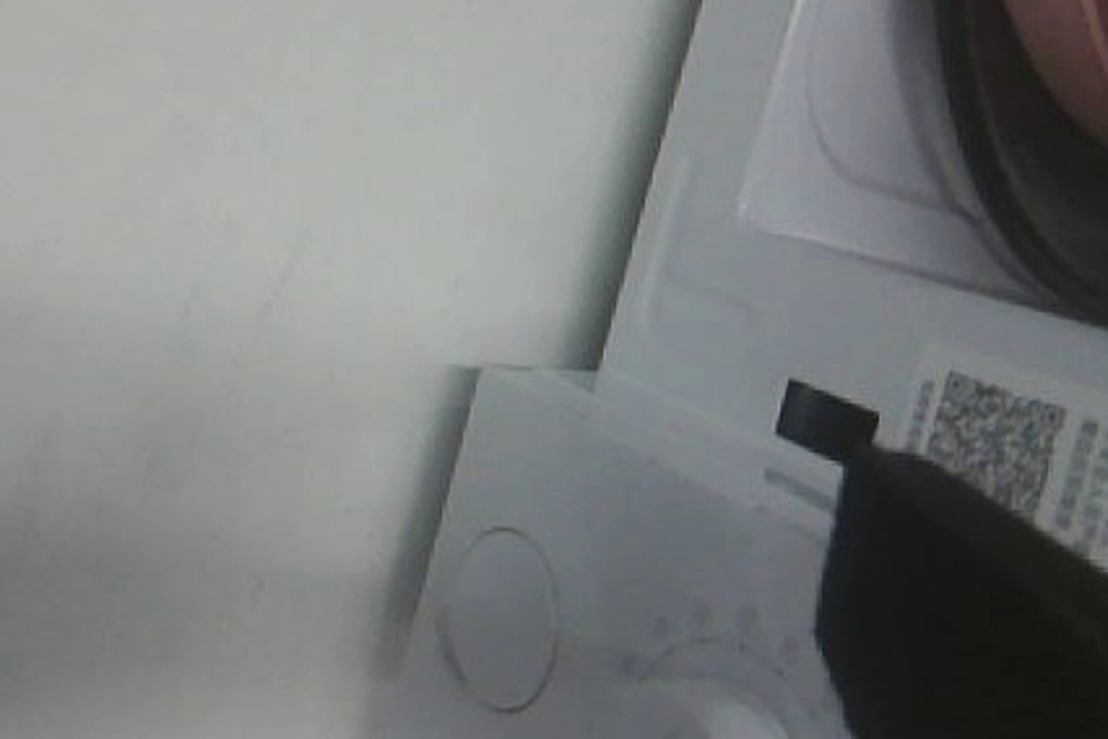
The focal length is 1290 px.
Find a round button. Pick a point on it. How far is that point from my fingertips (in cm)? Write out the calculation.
Where the fingertips would meet: pixel (374, 546), depth: about 12.0 cm
Round button: pixel (503, 610), depth: about 28.4 cm
Forward = object depth - fingertip depth = 28.4 - 12.0 = 16.4 cm
Right of the fingertips: about 2.8 cm
Down from the fingertips: about 5.6 cm
Distance = sqrt(forward^2 + right^2 + down^2) = sqrt(16.4^2 + 2.8^2 + 5.6^2) = 17.6 cm
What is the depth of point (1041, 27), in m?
0.28
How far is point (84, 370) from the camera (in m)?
0.27
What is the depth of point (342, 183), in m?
0.29
